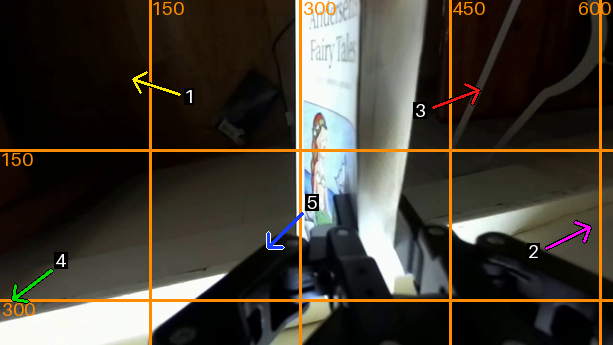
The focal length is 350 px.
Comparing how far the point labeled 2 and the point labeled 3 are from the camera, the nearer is the point labeled 2.
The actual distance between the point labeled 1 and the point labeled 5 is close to 98.0 cm.
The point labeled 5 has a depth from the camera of 11.8 cm.
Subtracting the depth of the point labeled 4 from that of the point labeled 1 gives 57.7 cm.
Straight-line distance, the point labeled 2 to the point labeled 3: 24.1 cm.
